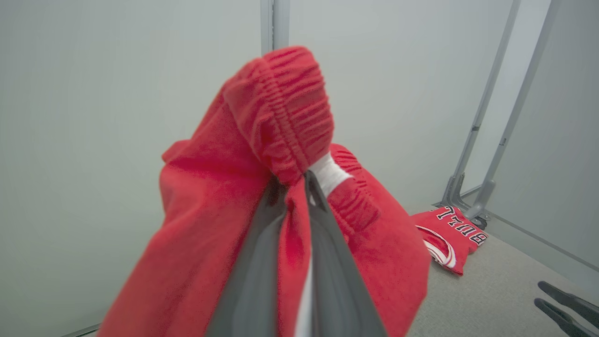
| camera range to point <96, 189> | 49.5 centimetres |
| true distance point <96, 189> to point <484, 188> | 152.9 centimetres |
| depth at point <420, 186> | 112.4 centimetres |
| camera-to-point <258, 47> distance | 54.6 centimetres |
